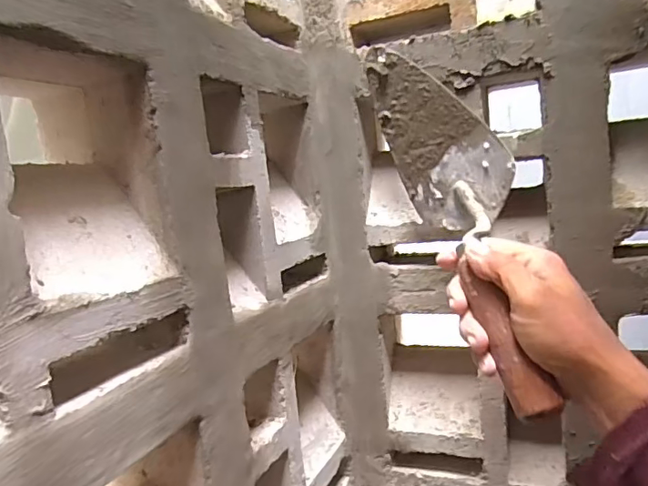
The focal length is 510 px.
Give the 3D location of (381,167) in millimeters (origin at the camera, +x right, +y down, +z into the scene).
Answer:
(57, -73, 503)

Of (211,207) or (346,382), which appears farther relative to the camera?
(346,382)

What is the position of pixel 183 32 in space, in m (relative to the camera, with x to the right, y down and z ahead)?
(-0.085, -0.127, 0.310)

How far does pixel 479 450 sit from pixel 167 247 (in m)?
0.355

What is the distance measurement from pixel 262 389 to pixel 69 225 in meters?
0.205

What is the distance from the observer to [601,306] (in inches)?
16.49

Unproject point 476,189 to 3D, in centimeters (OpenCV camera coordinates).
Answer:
(12.1, -4.2, 40.9)

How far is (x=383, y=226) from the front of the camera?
48.1 centimetres

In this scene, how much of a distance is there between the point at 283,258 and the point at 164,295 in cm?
13.6

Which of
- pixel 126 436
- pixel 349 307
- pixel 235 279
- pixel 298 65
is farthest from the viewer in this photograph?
pixel 349 307

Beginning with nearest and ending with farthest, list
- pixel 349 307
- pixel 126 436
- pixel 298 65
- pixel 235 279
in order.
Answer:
pixel 126 436
pixel 235 279
pixel 298 65
pixel 349 307

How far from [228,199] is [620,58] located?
31.2 centimetres

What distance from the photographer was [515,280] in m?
0.326

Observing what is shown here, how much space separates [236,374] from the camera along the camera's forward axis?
0.336 metres

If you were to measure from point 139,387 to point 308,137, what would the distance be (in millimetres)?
276

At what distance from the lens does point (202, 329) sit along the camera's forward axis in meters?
0.309

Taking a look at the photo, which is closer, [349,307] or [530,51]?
[530,51]

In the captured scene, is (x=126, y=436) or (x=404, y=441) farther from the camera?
(x=404, y=441)

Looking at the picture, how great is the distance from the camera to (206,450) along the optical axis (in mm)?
311

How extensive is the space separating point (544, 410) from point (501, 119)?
1.647 feet

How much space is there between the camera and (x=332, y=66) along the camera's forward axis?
1.549ft

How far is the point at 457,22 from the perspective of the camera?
1.399 ft

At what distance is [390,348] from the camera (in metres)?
0.530
